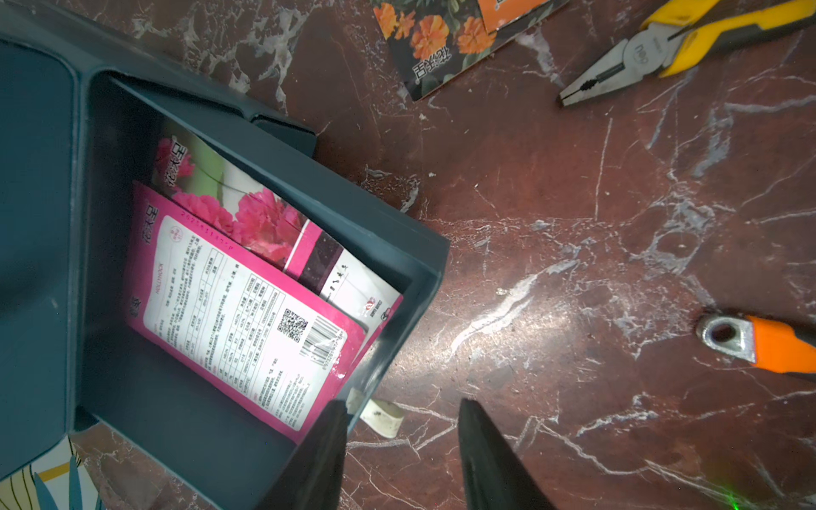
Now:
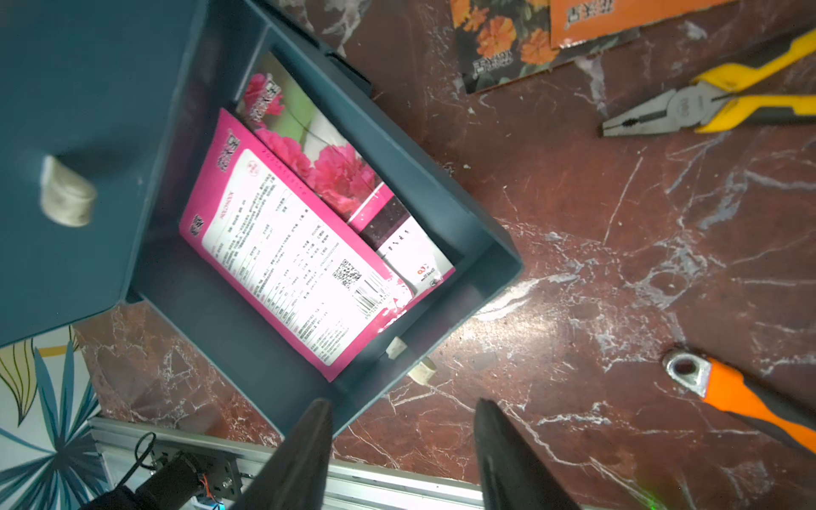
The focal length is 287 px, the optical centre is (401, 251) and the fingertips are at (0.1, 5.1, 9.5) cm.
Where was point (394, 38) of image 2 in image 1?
[329, 65]
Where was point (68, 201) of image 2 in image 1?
out of view
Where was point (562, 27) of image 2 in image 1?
[493, 8]
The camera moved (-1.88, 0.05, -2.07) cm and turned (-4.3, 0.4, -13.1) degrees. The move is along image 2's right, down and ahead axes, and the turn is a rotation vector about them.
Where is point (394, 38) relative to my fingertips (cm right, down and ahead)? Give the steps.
In image 1: (329, 65)
Lens distortion: small, but non-square pixels can throw off triangulation
Depth ≈ 23.9 cm
Right of the camera ≈ -0.5 cm
Down from the camera ≈ -16.5 cm
From the fingertips = (right, down, depth) - fingertips = (-0.5, -16.5, 23.9) - (0.1, 5.1, 9.5) = (-0.6, -21.6, 14.4) cm
Between the fingers? no
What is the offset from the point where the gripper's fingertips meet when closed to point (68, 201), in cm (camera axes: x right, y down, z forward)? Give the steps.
In image 1: out of view, so can't triangulate
Depth ≈ 10.4 cm
Right of the camera = (x - centre x) × depth / focal length = (68 - 401) × 10.4 / 287 = -12.1 cm
Down from the camera = (y - centre y) × depth / focal length = (201 - 251) × 10.4 / 287 = -1.8 cm
From the fingertips = (right, down, depth) - fingertips = (-12.1, -1.8, 10.4) - (0.1, 5.1, 9.5) = (-12.2, -6.9, 0.9) cm
Between the fingers? no
